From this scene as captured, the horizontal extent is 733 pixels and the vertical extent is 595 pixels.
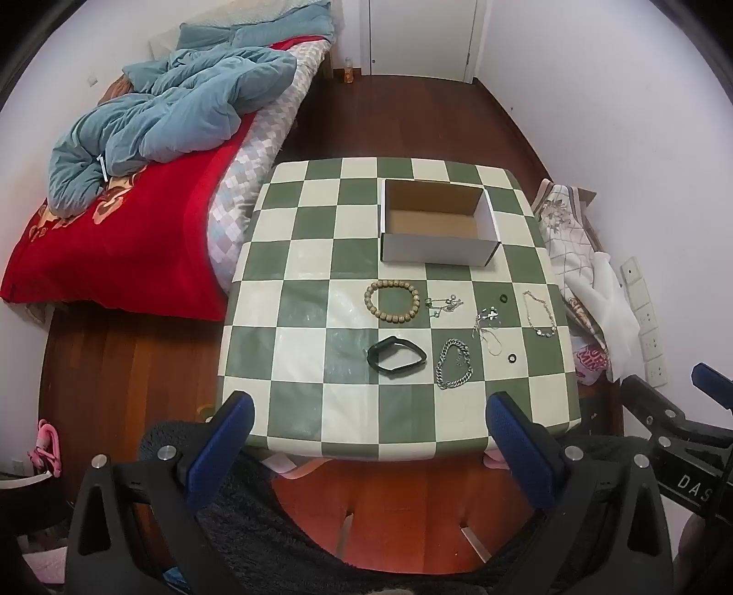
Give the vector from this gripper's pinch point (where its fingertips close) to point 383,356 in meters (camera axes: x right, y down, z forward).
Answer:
(0.020, 0.029, 0.258)

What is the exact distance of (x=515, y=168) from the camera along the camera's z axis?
4.011ft

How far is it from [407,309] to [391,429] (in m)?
0.17

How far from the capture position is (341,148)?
125.1cm

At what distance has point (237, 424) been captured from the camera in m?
0.09

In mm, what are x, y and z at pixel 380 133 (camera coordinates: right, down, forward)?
(60, -959, 1305)

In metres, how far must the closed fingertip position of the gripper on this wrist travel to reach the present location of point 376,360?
0.26

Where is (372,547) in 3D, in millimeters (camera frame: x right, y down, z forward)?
(8, 688, 601)

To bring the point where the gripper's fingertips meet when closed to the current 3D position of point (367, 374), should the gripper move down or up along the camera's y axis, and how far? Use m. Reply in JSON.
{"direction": "down", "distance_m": 0.052}

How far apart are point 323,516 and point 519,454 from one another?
31.68 inches

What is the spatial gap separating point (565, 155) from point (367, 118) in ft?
3.65

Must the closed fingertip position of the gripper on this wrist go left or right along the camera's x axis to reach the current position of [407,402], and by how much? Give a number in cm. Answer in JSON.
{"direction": "right", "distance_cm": 5.1}

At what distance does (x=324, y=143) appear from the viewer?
127.3cm

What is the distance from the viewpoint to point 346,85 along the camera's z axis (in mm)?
1626

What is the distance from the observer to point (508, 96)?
1277 mm

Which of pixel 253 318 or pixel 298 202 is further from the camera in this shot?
pixel 298 202

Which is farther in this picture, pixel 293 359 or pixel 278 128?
pixel 278 128

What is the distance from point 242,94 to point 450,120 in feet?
4.55

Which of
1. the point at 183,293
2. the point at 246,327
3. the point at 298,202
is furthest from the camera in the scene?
the point at 183,293

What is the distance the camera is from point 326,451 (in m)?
0.34

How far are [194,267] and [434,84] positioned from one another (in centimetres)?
223.3

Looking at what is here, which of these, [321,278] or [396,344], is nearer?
[396,344]

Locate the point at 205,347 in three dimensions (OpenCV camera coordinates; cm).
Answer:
(-56.8, 12.7, 84.7)

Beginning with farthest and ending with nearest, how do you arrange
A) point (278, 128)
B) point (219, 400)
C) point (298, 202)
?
point (278, 128), point (298, 202), point (219, 400)

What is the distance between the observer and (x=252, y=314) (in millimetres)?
414

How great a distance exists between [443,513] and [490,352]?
0.59 metres

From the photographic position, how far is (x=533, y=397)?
35.8 cm
